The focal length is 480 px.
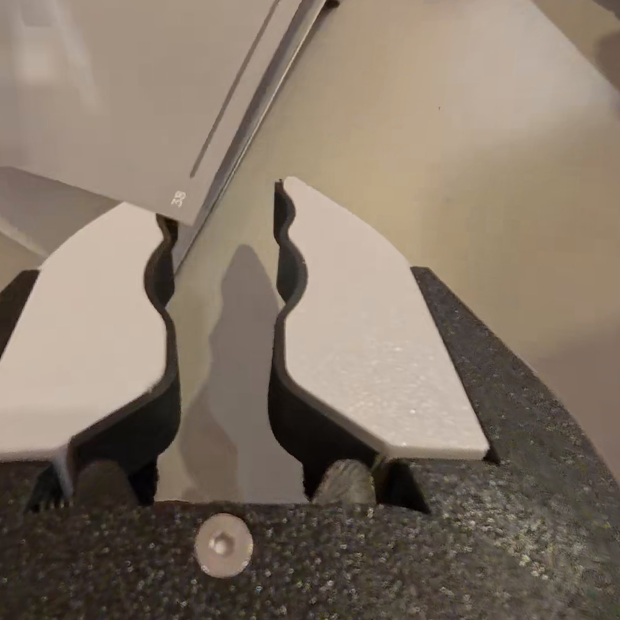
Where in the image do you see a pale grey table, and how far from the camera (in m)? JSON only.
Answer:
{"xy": [459, 145], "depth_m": 0.197}

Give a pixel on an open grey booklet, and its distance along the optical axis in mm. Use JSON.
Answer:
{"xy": [152, 47], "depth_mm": 135}

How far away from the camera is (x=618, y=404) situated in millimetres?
196

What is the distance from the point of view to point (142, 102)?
139 mm

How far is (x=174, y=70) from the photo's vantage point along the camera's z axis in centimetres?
13.7

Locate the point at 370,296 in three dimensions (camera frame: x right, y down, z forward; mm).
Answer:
(10, -3, 91)

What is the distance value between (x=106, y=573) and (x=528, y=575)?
4.4cm

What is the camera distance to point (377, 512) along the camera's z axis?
0.195 ft

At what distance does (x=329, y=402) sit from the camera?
0.241 feet

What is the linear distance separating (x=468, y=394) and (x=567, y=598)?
25mm

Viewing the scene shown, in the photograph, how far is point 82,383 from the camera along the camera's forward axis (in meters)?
0.07

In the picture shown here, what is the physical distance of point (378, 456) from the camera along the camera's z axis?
0.229 feet

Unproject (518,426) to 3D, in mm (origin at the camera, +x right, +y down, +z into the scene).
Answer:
(27, 15, 75)

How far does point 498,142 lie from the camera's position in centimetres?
20.0
